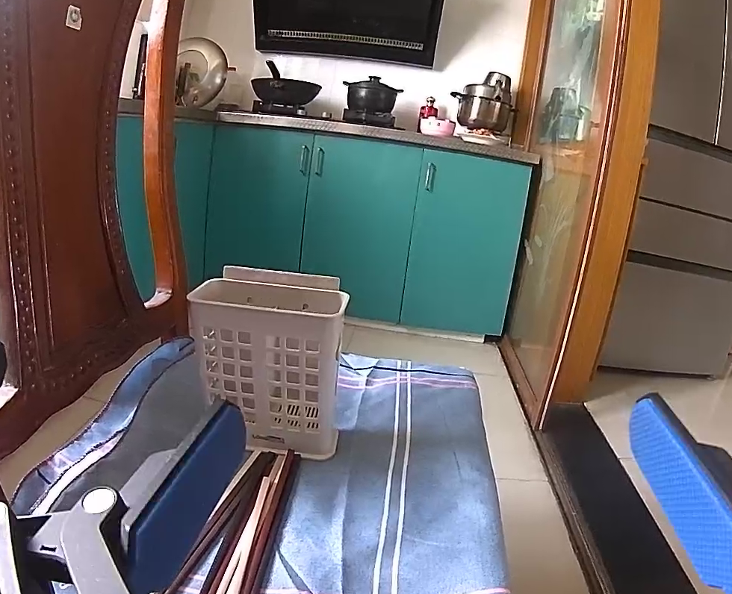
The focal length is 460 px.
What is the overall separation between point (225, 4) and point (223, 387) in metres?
2.30

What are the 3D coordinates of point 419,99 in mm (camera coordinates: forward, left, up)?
(2015, -230, 926)

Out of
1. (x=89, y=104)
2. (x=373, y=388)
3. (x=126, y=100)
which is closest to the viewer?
(x=89, y=104)

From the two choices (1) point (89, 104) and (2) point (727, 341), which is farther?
(2) point (727, 341)

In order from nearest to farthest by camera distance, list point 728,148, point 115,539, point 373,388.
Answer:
1. point 115,539
2. point 373,388
3. point 728,148

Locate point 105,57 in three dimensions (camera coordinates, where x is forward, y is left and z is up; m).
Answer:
(0.386, 0.290, 0.243)

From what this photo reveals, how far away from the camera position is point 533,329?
4.784 ft

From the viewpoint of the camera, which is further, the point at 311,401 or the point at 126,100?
the point at 126,100

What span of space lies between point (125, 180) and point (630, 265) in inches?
68.41

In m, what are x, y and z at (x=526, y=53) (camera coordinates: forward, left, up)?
(1.896, -0.742, 1.178)

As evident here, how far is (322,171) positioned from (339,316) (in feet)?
4.61

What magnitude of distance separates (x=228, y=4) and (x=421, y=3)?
1.03 meters

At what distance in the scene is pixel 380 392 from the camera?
0.56 metres

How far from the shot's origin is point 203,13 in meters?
1.98

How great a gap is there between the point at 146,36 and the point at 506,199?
1.42 m

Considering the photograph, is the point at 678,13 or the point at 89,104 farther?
the point at 678,13

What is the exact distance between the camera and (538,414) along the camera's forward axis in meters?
1.26

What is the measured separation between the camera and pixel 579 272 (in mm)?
1110

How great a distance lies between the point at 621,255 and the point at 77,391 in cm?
141.1

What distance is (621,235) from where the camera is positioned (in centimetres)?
124.0

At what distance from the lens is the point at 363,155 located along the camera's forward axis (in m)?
1.67

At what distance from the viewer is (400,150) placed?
64.99 inches

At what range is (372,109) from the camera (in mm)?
1840
